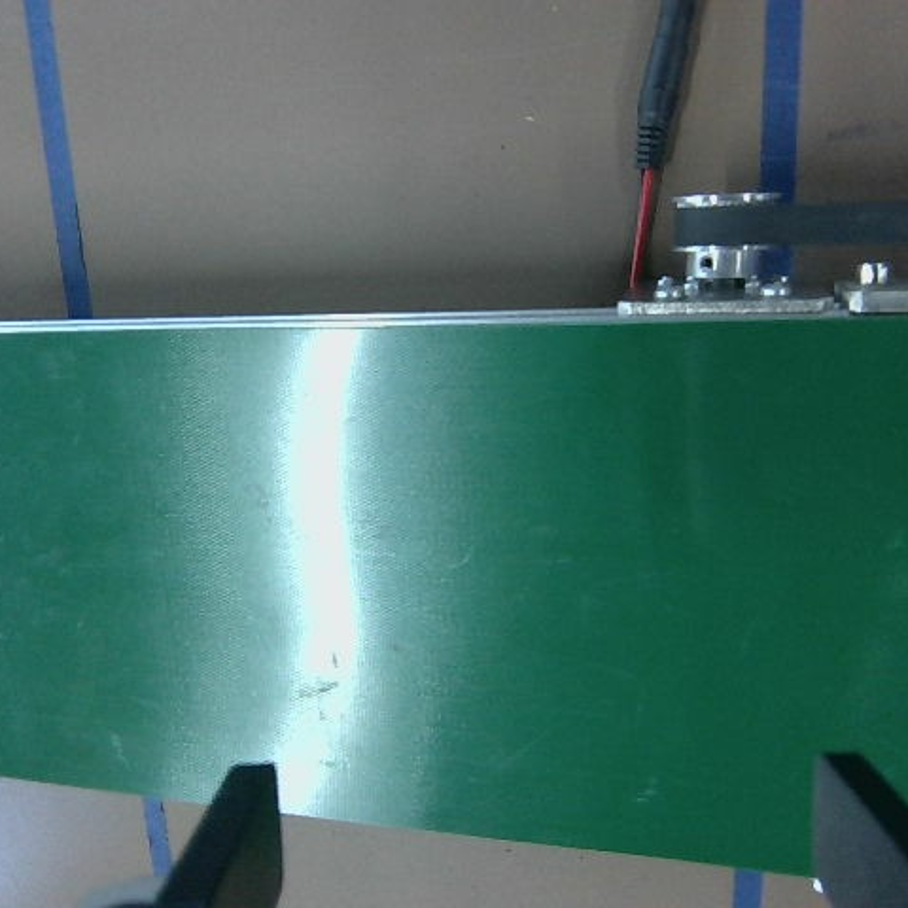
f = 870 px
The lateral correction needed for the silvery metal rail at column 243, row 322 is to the left.
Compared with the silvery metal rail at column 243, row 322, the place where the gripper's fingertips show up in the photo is lower.
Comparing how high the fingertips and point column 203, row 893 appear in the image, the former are higher.
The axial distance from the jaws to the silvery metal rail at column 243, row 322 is 8.1 centimetres.
